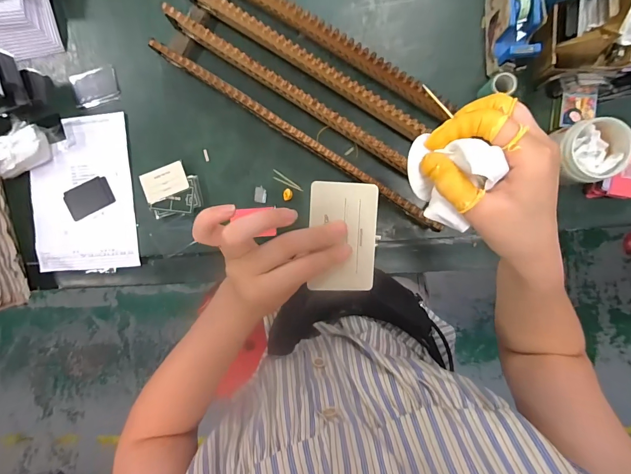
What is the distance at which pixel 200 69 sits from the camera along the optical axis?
57.6 centimetres

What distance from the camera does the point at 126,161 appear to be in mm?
660

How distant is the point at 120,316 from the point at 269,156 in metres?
1.204

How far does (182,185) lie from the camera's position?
637 millimetres

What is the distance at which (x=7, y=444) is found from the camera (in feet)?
5.215

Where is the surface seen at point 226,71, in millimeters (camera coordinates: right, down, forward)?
(-160, -297, 622)

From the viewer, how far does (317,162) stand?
0.628 m

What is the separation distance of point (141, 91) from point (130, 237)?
27.5cm

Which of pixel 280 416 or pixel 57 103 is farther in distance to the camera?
pixel 57 103

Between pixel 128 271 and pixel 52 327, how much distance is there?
1.203m

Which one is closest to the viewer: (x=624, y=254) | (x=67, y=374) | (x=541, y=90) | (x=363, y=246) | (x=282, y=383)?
(x=363, y=246)

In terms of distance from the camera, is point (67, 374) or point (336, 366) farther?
point (67, 374)

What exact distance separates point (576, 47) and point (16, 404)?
2.305m

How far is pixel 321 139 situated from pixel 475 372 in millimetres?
1067

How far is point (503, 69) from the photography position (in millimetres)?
557

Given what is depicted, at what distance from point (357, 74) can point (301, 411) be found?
54.4 cm

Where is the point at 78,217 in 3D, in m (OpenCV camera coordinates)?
(-0.462, -0.038, 0.676)

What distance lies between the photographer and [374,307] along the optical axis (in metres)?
0.499

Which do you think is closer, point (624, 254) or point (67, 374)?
point (624, 254)

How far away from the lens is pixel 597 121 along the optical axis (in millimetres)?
529

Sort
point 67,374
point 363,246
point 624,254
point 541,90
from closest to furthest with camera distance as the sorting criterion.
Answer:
1. point 363,246
2. point 541,90
3. point 624,254
4. point 67,374

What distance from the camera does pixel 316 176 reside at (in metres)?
0.633

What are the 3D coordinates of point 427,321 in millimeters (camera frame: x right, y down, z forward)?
(156, 116, 481)
